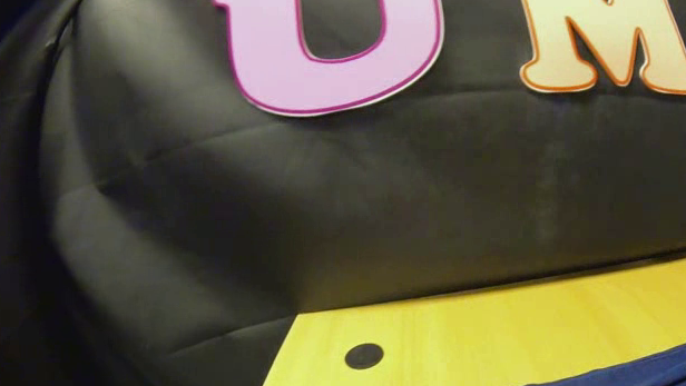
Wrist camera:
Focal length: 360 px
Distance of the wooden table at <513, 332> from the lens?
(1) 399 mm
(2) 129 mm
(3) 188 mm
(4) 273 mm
(1)

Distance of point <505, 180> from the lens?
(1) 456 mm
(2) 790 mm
(1)

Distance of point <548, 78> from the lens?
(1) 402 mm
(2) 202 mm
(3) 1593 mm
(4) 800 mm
(1)

